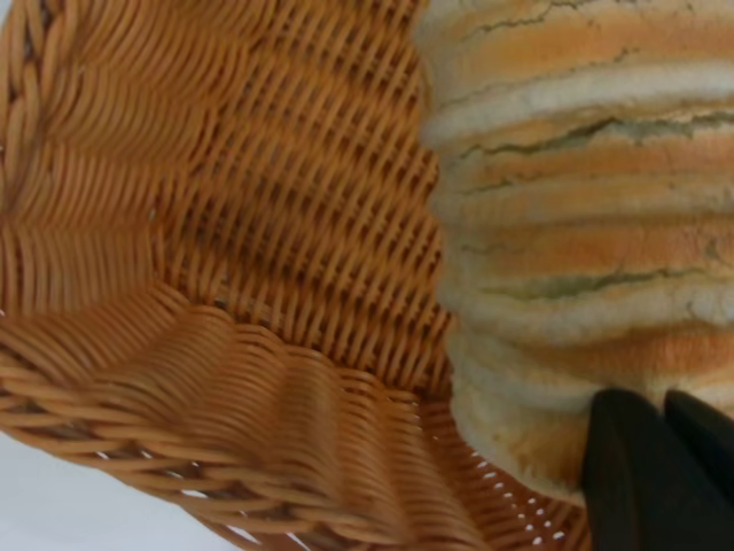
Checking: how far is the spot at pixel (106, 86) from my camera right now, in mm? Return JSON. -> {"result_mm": 197}
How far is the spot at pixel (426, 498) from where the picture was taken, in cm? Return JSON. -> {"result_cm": 20.6}
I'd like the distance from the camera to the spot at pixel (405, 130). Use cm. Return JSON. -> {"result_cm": 25.4}
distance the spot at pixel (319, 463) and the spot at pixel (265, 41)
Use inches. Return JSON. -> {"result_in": 5.8}
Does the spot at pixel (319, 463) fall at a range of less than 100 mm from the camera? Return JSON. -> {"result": false}
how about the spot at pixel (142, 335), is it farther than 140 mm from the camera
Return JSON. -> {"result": true}
